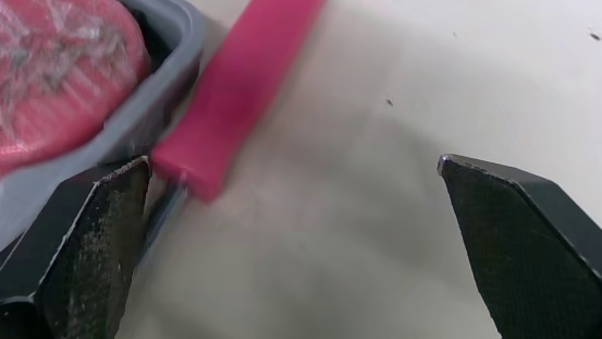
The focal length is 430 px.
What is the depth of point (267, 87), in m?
0.120
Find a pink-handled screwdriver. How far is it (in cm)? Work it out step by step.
Location: (244, 69)
Endpoints: (199, 78), (261, 114)
Size in pixels = sqrt((261 - 199)**2 + (114 - 78)**2) = 72 px
Actual size ~ 2.0 cm
Depth = focal length * actual size / size in pixels = 430 * 2.0 / 72 = 11.9 cm
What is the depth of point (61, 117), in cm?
9.9
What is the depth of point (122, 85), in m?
0.107
